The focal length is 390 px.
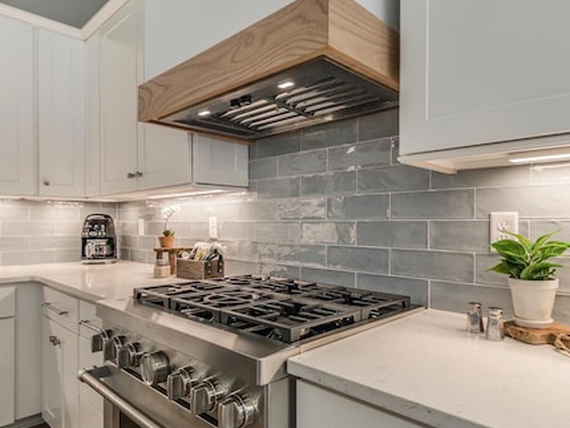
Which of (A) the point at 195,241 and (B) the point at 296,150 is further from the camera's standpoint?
(A) the point at 195,241

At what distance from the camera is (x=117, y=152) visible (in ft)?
7.41

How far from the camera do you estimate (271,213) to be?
1.78 m

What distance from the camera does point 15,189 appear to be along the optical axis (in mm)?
2417

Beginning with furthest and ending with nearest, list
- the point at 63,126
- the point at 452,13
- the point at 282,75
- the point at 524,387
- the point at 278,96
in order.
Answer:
the point at 63,126 > the point at 278,96 > the point at 282,75 > the point at 452,13 > the point at 524,387

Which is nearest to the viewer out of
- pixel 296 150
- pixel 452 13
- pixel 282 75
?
pixel 452 13

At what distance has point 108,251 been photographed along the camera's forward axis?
2.74 metres

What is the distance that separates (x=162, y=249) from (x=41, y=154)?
3.55 feet

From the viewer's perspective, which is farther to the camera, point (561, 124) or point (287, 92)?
point (287, 92)

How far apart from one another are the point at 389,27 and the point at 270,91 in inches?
15.3

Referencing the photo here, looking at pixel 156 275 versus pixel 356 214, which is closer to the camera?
pixel 356 214

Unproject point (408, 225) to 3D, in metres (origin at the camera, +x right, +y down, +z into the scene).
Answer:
(0.42, 0.04, 1.29)

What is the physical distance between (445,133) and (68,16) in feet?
9.76

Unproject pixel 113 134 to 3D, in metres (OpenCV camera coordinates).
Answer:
(-0.96, -0.45, 2.29)

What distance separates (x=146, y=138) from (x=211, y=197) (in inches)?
17.0

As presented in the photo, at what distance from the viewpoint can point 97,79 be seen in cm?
246

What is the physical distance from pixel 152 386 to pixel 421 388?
75cm

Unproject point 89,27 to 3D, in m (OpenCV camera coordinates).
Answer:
(-1.20, -1.15, 2.52)

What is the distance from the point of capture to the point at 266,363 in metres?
0.78

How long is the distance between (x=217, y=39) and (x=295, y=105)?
0.32 metres

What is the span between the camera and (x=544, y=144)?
2.50 feet

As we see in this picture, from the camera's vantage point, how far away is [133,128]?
2110mm

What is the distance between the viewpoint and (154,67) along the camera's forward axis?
1.61 metres
